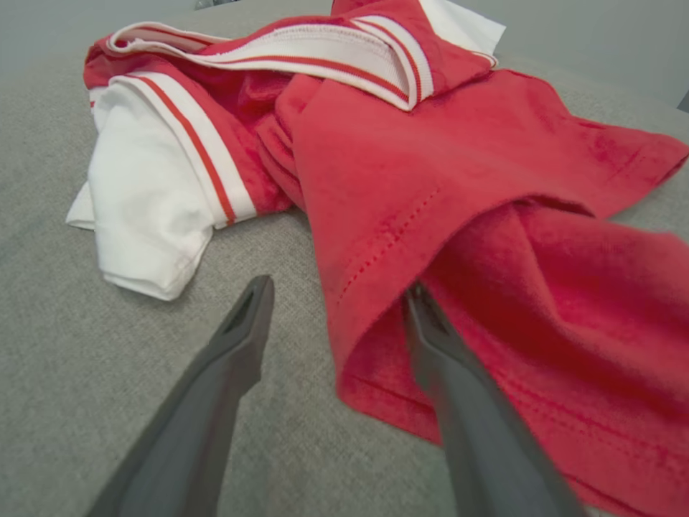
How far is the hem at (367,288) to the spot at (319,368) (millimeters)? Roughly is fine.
about 37 mm

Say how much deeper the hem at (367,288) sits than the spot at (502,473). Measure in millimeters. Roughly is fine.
about 36 mm

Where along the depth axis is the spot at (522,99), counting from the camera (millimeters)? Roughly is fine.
about 191 mm

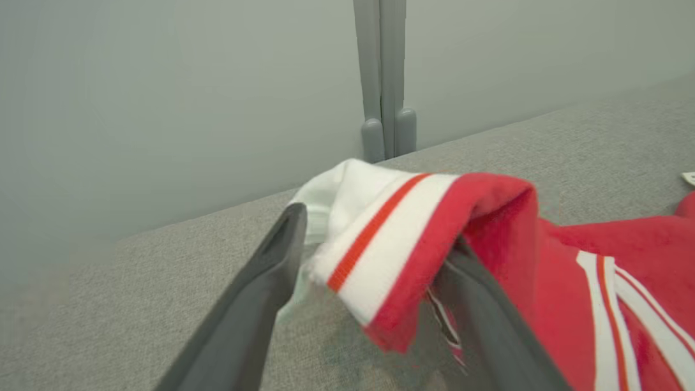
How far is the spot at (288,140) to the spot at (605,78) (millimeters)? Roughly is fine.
about 687 mm

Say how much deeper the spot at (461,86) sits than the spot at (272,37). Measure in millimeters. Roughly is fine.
about 141 mm

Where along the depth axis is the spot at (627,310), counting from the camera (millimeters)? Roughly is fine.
about 139 mm

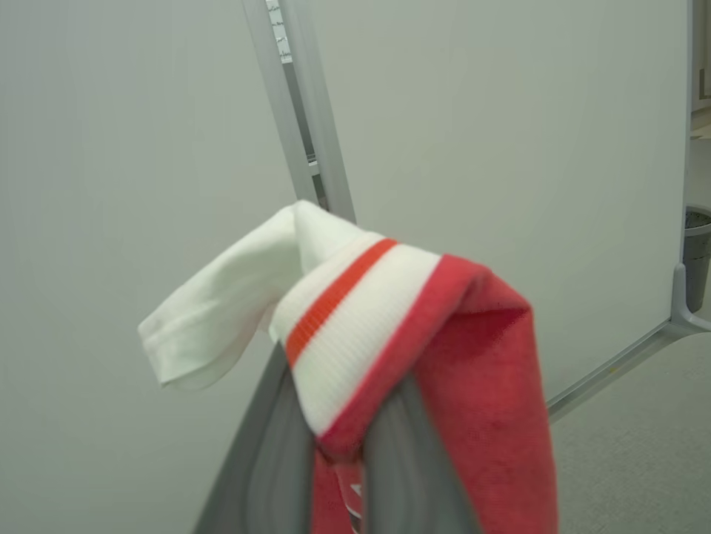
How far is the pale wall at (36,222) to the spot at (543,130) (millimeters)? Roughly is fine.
about 725 mm

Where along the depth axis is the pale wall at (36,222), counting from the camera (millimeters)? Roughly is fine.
about 360 mm

